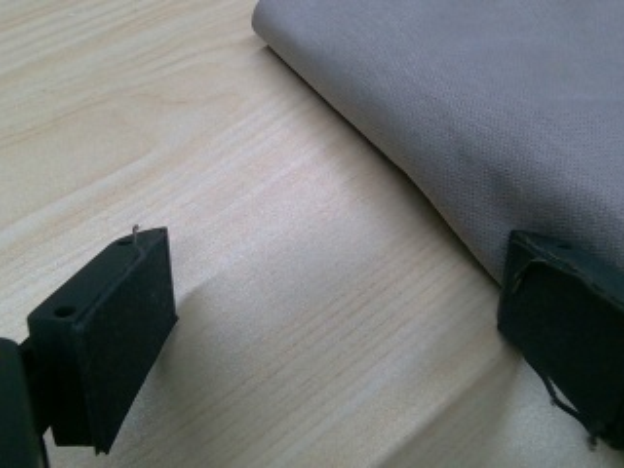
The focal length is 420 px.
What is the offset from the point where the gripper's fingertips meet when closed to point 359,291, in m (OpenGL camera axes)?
(0.005, -0.007, 0.006)

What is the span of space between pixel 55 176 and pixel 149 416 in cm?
7.5

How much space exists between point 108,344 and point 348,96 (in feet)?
0.305

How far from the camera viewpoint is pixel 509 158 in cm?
9.0

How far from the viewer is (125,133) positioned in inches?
5.12

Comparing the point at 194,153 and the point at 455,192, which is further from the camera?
the point at 194,153

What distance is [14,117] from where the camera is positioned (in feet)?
0.434

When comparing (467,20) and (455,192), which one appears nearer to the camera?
(455,192)

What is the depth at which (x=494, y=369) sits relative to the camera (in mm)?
100

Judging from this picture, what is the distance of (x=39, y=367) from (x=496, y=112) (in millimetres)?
112

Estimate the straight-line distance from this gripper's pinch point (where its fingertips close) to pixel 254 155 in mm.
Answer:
42

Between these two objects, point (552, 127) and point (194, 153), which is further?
point (194, 153)

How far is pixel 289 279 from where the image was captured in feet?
0.358

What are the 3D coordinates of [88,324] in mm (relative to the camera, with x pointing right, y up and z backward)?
(-33, -13, -61)

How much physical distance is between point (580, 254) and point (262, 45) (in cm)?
12.0

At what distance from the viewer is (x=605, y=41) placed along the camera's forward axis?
128 millimetres

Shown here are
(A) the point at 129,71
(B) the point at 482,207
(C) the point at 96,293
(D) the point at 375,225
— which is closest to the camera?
(C) the point at 96,293

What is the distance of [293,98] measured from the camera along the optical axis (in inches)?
5.42

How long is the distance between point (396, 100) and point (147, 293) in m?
0.081

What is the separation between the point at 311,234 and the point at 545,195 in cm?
5.6

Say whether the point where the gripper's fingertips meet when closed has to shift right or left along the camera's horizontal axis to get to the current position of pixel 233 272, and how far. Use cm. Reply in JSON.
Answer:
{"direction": "left", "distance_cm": 2.8}

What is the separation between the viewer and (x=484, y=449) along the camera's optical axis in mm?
92

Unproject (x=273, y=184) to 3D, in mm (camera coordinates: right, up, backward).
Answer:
(-11, 14, -122)

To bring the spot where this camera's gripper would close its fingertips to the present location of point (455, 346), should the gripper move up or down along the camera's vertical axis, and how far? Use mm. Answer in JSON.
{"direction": "down", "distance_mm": 19}

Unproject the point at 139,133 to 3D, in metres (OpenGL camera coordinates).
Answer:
(-0.054, 0.031, -0.130)

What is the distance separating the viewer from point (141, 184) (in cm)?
12.1

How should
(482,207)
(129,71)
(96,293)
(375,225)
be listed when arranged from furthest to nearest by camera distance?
(129,71), (375,225), (482,207), (96,293)
